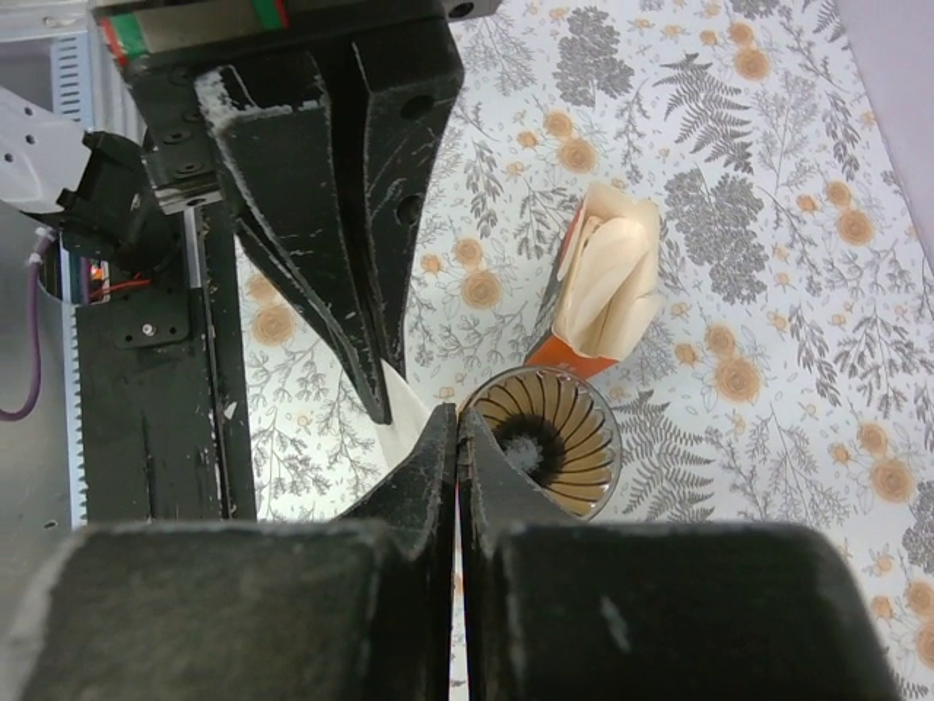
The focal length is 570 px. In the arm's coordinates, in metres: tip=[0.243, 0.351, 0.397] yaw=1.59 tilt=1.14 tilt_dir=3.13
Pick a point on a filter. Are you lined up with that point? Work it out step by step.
Filter: pixel (406, 415)
Going straight down, the gripper lands at: (429, 478)
Error right in the picture ≈ -0.014 m
Error up in the picture ≈ 0.007 m
Picture right, in the arm's axes = (cos(yaw), sin(yaw)) = (cos(1.59), sin(1.59)) = (-0.019, 1.000)
Picture up, in the arm's axes = (-sin(yaw), cos(yaw)) = (-1.000, -0.019)
Move = error right × picture right + error up × picture up = -0.014 × (-0.019, 1.000) + 0.007 × (-1.000, -0.019) = (-0.007, -0.014) m
Target = tip + move = (0.243, 0.351) + (-0.007, -0.014) = (0.236, 0.337) m
Length of the move = √((-0.007)² + (-0.014)²) = 0.016 m
Lined up (within 0.02 m)? 0.016 < 0.02, so yes
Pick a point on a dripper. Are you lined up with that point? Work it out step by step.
Dripper: pixel (552, 437)
Going straight down, the gripper lands at: (429, 478)
Error right in the picture ≈ 0.088 m
Error up in the picture ≈ 0.024 m
Picture right, in the arm's axes = (cos(yaw), sin(yaw)) = (cos(1.59), sin(1.59)) = (-0.019, 1.000)
Picture up, in the arm's axes = (-sin(yaw), cos(yaw)) = (-1.000, -0.019)
Move = error right × picture right + error up × picture up = 0.088 × (-0.019, 1.000) + 0.024 × (-1.000, -0.019) = (-0.026, 0.088) m
Target = tip + move = (0.243, 0.351) + (-0.026, 0.088) = (0.217, 0.439) m
Length of the move = √((-0.026)² + 0.088²) = 0.092 m
Lined up (within 0.02 m)? 0.092 ≥ 0.02, so no
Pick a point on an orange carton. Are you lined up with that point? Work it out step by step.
Orange carton: pixel (596, 285)
Going straight down, the gripper lands at: (429, 478)
Error right in the picture ≈ 0.126 m
Error up in the picture ≈ 0.141 m
Picture right, in the arm's axes = (cos(yaw), sin(yaw)) = (cos(1.59), sin(1.59)) = (-0.019, 1.000)
Picture up, in the arm's axes = (-sin(yaw), cos(yaw)) = (-1.000, -0.019)
Move = error right × picture right + error up × picture up = 0.126 × (-0.019, 1.000) + 0.141 × (-1.000, -0.019) = (-0.143, 0.123) m
Target = tip + move = (0.243, 0.351) + (-0.143, 0.123) = (0.100, 0.474) m
Length of the move = √((-0.143)² + 0.123²) = 0.189 m
Lined up (within 0.02 m)? 0.189 ≥ 0.02, so no
